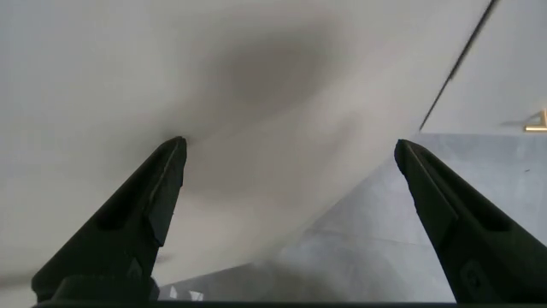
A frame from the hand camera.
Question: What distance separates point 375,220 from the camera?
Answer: 70.1 cm

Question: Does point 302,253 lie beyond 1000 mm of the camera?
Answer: no

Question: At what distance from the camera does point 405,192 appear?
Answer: 69.9 cm

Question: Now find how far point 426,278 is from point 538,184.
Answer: 32.5 cm

